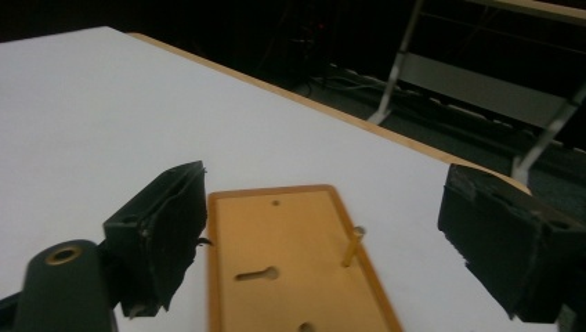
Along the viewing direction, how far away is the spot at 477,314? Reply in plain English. The distance between the lens and the spot at 477,314 is 23.0 cm.
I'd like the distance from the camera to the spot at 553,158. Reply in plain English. The range from the camera to the spot at 553,158 is 178.2 cm.
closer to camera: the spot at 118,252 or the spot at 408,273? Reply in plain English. Of the spot at 118,252 and the spot at 408,273, nearest the camera position is the spot at 118,252.
